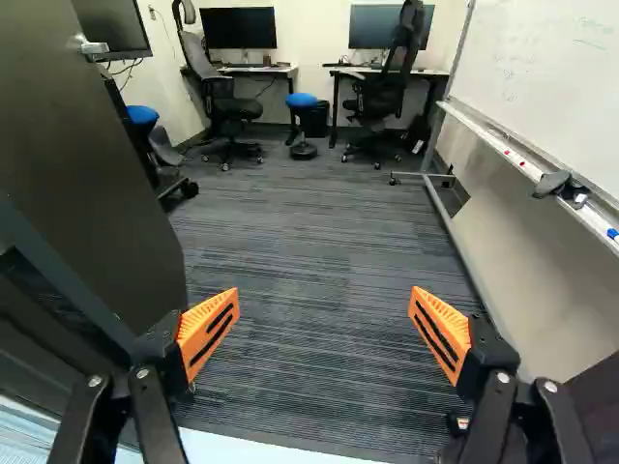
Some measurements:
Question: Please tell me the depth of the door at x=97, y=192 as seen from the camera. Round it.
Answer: About 2ft from the camera.

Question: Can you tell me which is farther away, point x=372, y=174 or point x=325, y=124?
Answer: That's point x=325, y=124.

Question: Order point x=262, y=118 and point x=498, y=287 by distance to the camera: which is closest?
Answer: I'd say point x=498, y=287.

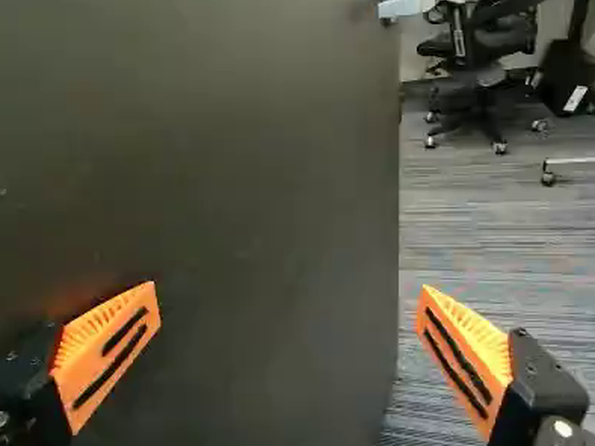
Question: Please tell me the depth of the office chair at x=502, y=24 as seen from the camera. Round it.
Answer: About 6ft from the camera.

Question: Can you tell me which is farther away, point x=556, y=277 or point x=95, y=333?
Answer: That's point x=556, y=277.

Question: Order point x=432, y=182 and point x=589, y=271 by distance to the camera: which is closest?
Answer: I'd say point x=589, y=271.

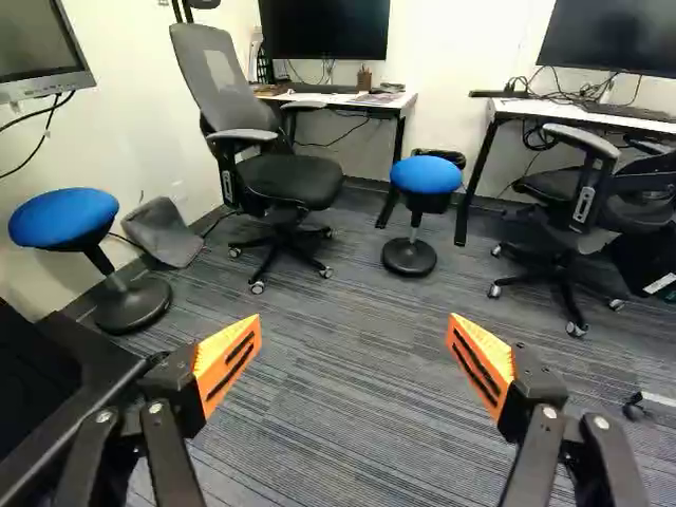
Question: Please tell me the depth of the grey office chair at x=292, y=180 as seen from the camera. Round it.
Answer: About 4ft from the camera.

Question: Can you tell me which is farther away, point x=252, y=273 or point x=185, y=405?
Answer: That's point x=252, y=273.

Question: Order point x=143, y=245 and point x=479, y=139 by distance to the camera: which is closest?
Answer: I'd say point x=143, y=245.

